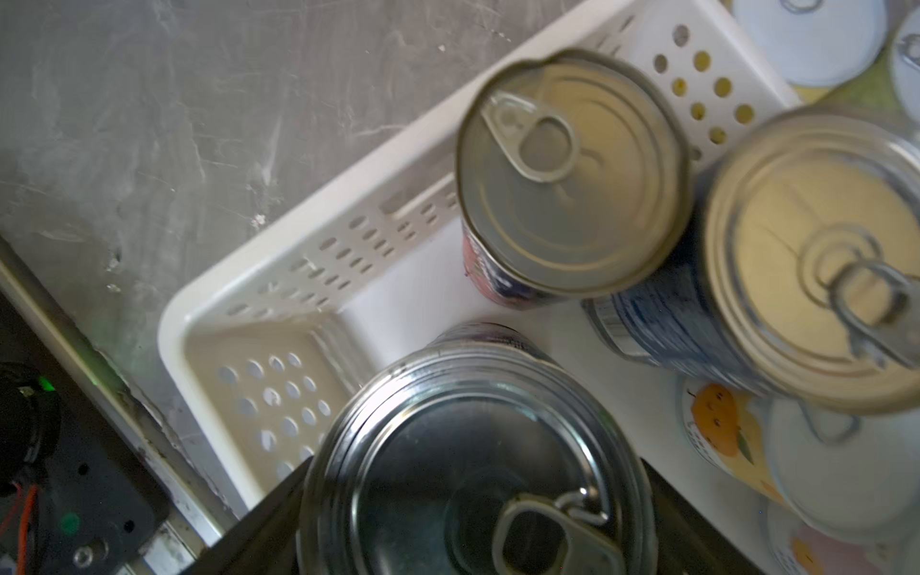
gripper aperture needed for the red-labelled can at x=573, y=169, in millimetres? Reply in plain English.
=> The red-labelled can at x=573, y=169 is approximately 71 millimetres in width.
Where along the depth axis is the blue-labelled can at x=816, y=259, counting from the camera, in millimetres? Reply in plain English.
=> The camera sees the blue-labelled can at x=816, y=259 at a depth of 98 millimetres.
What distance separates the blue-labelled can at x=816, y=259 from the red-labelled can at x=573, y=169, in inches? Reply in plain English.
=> The Euclidean distance from the blue-labelled can at x=816, y=259 to the red-labelled can at x=573, y=169 measures 3.0 inches.
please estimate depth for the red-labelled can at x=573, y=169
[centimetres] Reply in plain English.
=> Measured from the camera, the red-labelled can at x=573, y=169 is 10.1 centimetres away.
